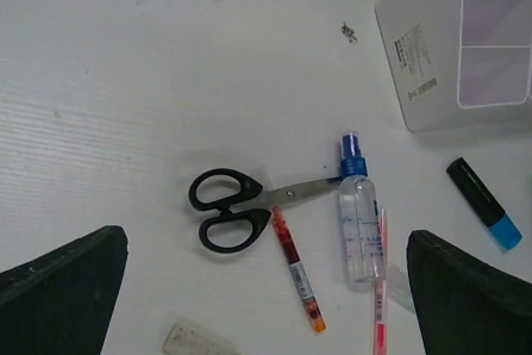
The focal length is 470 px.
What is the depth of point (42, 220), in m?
0.316
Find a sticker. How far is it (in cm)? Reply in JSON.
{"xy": [411, 45], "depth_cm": 44.0}
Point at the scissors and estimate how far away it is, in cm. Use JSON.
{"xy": [255, 203], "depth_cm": 36.9}
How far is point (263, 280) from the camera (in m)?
0.369
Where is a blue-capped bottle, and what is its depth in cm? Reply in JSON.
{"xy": [358, 206], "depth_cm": 39.4}
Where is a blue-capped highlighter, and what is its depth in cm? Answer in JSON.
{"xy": [484, 205], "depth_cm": 46.3}
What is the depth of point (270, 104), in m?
0.408
